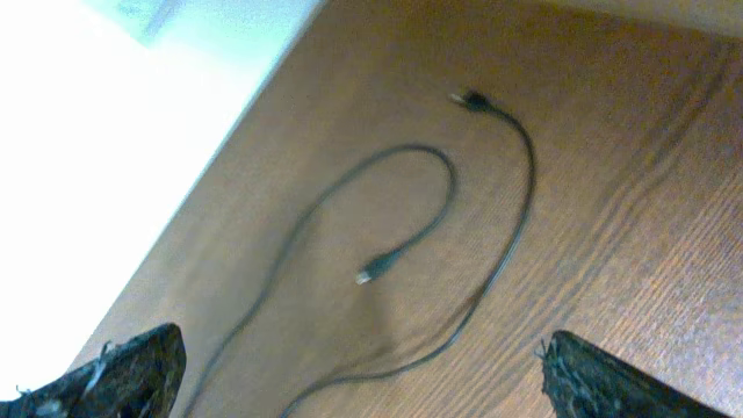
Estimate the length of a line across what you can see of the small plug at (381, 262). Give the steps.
Actual span ~ 4.5 cm
Endpoints: (356, 282), (398, 251)
Span in pixels = sqrt((398 - 356)**2 + (282 - 251)**2) = 52 px
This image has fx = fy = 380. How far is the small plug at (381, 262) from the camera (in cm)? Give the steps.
Distance = focal length * actual span / span in pixels = 380 * 4.5 / 52 = 32.9 cm
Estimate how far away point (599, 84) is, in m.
0.275
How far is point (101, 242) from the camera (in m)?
0.438
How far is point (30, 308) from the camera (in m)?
0.420
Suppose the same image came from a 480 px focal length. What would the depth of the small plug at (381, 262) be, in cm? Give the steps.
Distance = focal length * actual span / span in pixels = 480 * 4.5 / 52 = 41.5 cm
